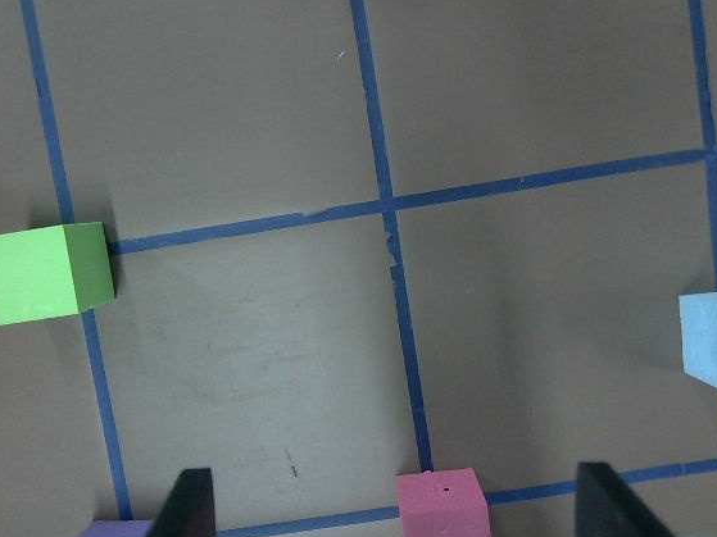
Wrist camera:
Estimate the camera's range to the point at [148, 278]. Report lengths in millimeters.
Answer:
451
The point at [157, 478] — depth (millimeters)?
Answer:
465
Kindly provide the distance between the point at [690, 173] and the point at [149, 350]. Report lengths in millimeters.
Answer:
428
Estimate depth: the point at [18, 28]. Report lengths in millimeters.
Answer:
434
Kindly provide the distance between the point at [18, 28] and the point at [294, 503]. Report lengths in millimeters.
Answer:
416
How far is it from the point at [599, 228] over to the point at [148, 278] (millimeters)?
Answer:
342
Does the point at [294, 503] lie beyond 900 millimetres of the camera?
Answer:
No.
